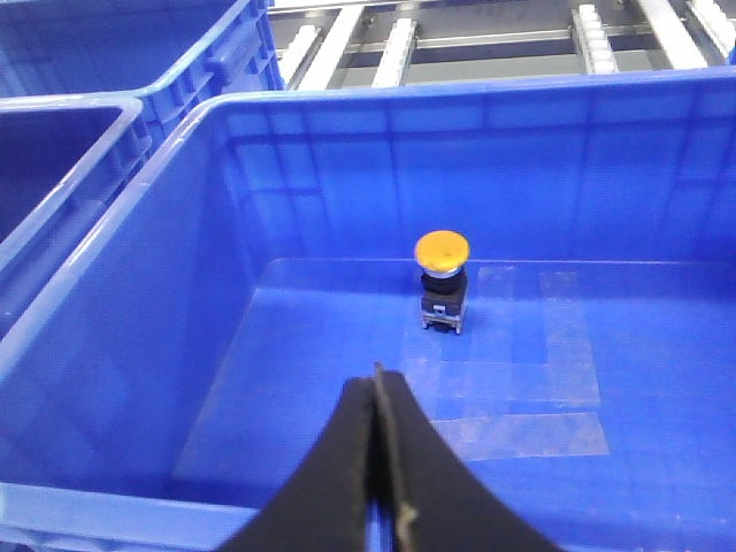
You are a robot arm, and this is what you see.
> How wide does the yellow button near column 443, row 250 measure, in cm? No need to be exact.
about 4 centimetres
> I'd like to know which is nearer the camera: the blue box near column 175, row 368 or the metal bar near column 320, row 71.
the blue box
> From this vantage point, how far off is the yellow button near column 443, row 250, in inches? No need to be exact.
about 16 inches
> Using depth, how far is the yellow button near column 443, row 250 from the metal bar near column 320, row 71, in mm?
about 505 millimetres
